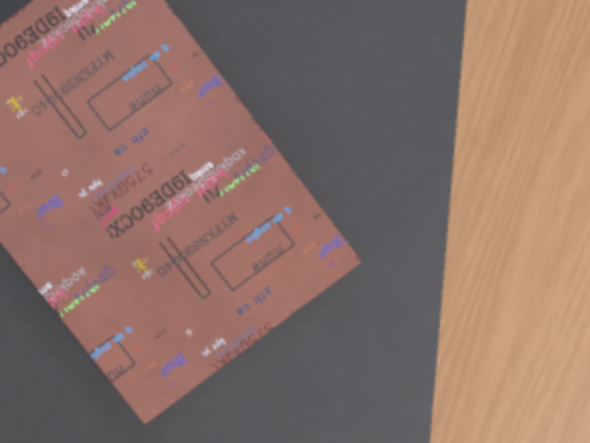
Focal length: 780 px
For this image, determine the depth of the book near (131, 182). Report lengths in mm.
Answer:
396
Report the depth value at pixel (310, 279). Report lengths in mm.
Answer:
398
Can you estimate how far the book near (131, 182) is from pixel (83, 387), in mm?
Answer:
113
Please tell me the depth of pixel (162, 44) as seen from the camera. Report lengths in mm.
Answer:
391
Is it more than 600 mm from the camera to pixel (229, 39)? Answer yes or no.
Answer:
No.
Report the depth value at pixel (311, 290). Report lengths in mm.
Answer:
398
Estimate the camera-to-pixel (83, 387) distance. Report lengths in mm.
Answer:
421
